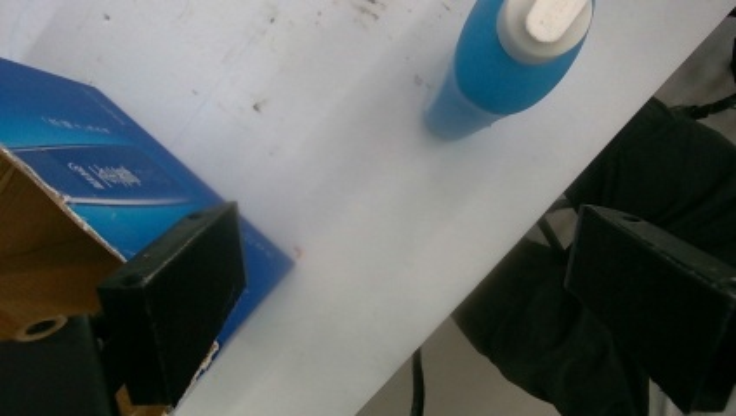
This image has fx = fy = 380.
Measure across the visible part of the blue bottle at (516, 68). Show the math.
True size ≈ 4.8 cm
Edges: (458, 42), (555, 86)
Apparent size = √((555 - 458)² + (86 - 42)²) = 107 px
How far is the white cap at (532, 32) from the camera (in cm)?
13.7
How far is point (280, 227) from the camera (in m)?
0.35
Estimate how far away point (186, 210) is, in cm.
27.6
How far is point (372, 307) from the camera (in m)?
0.35
